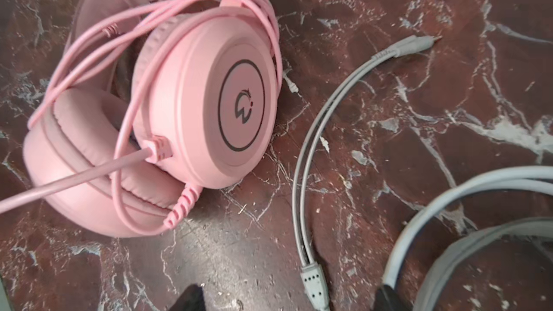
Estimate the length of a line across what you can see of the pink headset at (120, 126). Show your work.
Actual size ≈ 12.0 cm
Opposite edges: (50, 79), (213, 188)
Size in the image = √((213 − 50)² + (188 − 79)²) = 196 px
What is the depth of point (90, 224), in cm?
15.8
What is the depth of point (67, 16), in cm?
30.2
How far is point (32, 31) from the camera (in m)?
0.309
